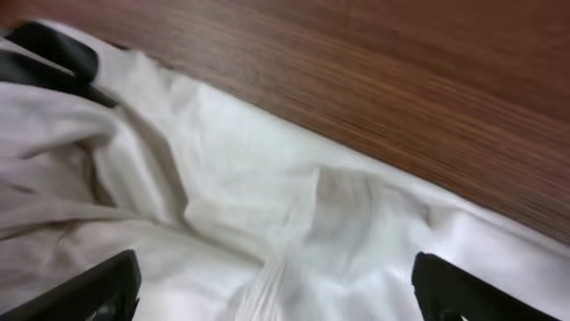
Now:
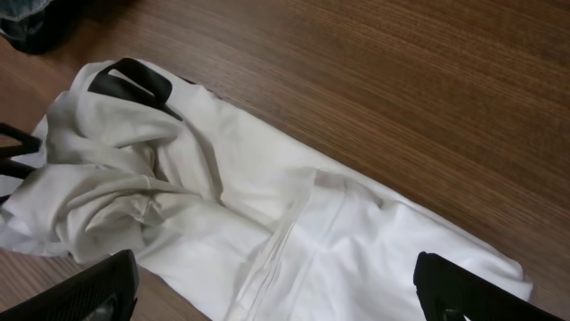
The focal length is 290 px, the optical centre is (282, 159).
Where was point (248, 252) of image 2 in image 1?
[229, 295]
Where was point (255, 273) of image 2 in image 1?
out of view
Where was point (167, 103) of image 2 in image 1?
[95, 84]
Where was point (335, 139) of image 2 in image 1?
[346, 115]
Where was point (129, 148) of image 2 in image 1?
[45, 156]
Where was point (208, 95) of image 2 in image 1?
[151, 65]
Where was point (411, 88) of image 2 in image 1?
[468, 18]
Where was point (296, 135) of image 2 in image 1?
[285, 114]
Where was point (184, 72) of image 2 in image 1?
[120, 35]
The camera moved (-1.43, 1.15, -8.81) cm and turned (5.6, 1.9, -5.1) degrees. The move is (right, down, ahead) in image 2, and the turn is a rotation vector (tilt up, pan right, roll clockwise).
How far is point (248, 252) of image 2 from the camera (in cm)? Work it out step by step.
In image 1: (229, 295)
Lens distortion: small
Without the rotation = (229, 295) rotated by (-5.6, -1.9, 5.1) degrees = (202, 326)
Shift in y = 326 - 252 = 74 px
Pixels from centre = 326 - 159 = 167 px
Depth = (focal length * move down - pixels from centre * move ahead) / shift = (290 * 1.15 - 167 * (-8.81)) / 74 = (333.5 - (-1471.27)) / 74 = 1804.77 / 74 = 24.4 cm
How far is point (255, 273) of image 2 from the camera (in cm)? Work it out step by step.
In image 1: out of view, so can't triangulate
Depth ≈ 23.6 cm
